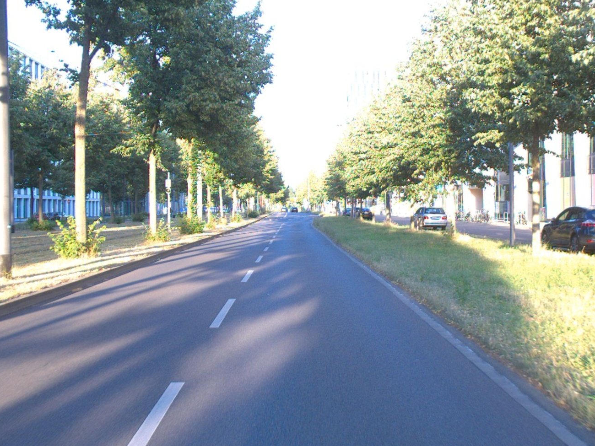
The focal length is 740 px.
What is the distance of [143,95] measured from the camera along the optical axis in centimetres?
2681

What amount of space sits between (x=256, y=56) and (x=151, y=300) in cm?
1849

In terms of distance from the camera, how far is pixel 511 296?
11334 millimetres

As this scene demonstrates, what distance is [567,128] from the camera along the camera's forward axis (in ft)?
67.6

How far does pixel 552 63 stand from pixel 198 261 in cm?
1077

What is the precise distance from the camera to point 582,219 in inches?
841

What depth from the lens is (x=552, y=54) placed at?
17.8 m

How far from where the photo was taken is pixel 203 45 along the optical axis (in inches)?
1082

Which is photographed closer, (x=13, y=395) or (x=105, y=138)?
(x=13, y=395)

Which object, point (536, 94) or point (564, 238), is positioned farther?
point (564, 238)

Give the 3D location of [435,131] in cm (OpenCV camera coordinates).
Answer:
(554, -348, 2953)

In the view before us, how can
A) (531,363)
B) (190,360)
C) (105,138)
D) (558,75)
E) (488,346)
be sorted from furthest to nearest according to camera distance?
(105,138) → (558,75) → (488,346) → (190,360) → (531,363)

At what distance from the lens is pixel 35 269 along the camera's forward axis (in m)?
16.7

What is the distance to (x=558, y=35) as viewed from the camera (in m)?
17.7

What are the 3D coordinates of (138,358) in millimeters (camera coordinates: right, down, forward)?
(-1618, 1316, 7597)

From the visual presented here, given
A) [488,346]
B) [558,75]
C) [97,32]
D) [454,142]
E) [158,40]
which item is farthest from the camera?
[454,142]

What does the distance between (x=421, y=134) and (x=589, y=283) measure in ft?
60.7

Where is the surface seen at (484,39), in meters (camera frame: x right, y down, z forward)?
(4.66, -4.38, 18.27)

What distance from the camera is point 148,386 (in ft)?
21.0

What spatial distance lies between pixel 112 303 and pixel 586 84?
12039 millimetres

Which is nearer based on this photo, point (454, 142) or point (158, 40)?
point (158, 40)

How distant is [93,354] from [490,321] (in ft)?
15.4

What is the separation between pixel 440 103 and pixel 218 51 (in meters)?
8.74
